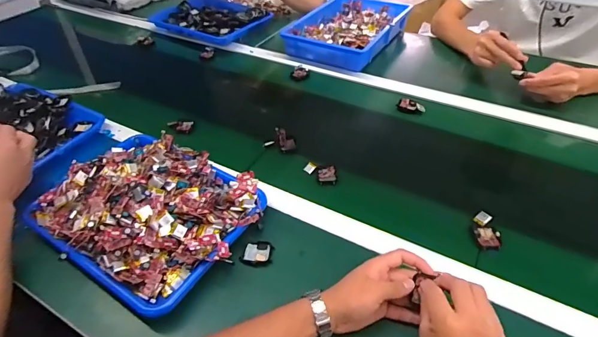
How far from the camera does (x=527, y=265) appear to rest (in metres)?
1.177

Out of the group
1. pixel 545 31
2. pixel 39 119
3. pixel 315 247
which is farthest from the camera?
pixel 545 31

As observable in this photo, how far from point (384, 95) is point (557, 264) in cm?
77.6

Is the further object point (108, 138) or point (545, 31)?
point (545, 31)

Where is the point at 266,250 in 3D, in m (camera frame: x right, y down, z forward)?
(-0.049, 0.122, 0.566)

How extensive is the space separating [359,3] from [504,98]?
51.8 centimetres

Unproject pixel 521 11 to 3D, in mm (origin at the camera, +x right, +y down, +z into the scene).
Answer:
(559, -395, 951)

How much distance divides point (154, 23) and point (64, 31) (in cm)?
43.8

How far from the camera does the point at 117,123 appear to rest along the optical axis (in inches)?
31.45

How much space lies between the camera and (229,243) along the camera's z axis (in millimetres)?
540

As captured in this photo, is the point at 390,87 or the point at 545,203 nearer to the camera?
the point at 390,87

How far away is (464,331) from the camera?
0.362m

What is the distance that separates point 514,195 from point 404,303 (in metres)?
0.914

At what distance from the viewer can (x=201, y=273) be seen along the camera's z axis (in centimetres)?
51.0

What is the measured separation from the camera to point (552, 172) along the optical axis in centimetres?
112.3

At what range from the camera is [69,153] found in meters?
0.731

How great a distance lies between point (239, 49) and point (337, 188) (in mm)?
548

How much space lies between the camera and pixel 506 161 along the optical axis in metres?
1.191

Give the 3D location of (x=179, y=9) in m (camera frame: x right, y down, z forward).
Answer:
(-0.363, -0.482, 1.150)

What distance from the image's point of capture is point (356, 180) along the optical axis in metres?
0.660

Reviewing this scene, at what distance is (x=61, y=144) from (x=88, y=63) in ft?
3.133

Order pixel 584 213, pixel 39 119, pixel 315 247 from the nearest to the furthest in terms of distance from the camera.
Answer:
pixel 315 247 < pixel 39 119 < pixel 584 213
